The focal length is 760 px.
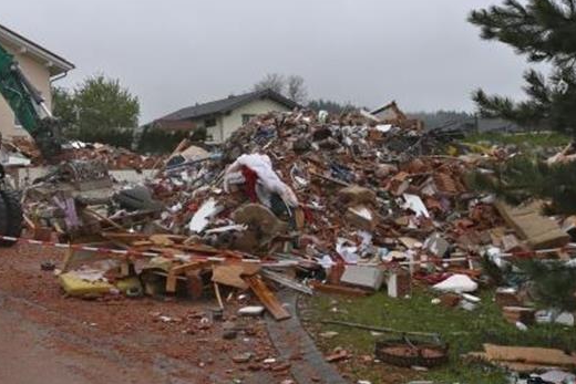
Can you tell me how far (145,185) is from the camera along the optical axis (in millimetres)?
16917

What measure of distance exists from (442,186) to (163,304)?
26.3ft

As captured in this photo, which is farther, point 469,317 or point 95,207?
point 95,207

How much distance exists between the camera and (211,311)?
8.51 metres

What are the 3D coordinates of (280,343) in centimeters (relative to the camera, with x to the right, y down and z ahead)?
(-8, 144, 735)

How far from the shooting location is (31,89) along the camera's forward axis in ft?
42.9

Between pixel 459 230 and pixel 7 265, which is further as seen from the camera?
pixel 459 230

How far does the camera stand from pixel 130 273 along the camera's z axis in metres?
9.21

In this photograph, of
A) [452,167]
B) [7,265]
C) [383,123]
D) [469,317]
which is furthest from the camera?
[383,123]

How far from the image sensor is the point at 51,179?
48.2ft

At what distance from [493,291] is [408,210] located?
14.4 ft

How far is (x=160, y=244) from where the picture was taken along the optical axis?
10.1 m

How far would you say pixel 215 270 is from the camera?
9.11 metres

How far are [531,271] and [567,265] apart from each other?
0.25 m

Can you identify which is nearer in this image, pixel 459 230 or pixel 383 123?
pixel 459 230

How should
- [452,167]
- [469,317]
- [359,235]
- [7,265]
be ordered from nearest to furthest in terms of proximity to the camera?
1. [469,317]
2. [7,265]
3. [359,235]
4. [452,167]

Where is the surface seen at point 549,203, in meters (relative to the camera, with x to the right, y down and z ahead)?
(1.86, 0.07, 5.86)

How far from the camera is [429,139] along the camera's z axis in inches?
734

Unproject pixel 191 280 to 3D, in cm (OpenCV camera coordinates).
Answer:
(-116, 106, 904)

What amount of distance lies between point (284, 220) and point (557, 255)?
3.95 meters

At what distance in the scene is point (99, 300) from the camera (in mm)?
8794

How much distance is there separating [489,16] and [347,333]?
3363 mm

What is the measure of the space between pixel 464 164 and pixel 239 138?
17.4 ft
